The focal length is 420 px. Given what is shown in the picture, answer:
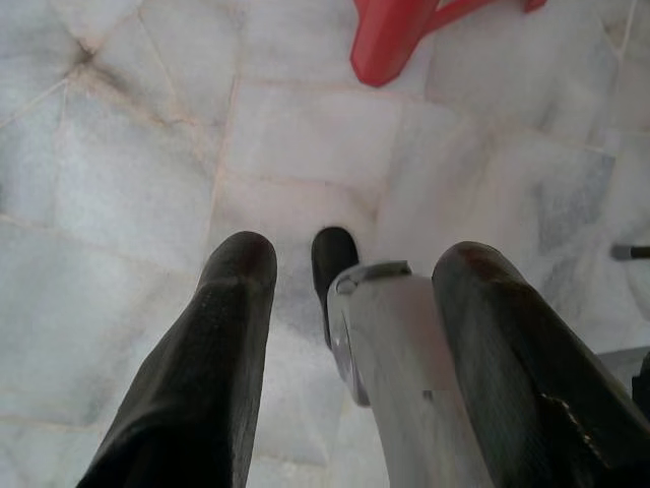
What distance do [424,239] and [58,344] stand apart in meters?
0.581

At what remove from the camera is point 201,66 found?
0.619 m

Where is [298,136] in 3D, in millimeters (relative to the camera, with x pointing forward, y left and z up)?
(629, 46, 166)

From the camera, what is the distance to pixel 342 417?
0.643m

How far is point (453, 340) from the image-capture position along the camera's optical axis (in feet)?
0.299

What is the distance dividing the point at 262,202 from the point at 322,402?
1.056 ft

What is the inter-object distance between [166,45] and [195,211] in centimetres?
25.6

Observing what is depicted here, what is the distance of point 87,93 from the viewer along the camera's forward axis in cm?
61.1

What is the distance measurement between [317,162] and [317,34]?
7.75 inches

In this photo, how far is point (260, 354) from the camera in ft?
0.258

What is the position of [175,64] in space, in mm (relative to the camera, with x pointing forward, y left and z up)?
(617, 231, 273)

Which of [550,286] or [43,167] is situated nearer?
[43,167]

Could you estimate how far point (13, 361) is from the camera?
0.614m

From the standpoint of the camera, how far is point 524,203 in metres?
0.664

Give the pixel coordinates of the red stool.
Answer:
(391, 35)

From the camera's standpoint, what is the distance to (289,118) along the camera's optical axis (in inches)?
24.72
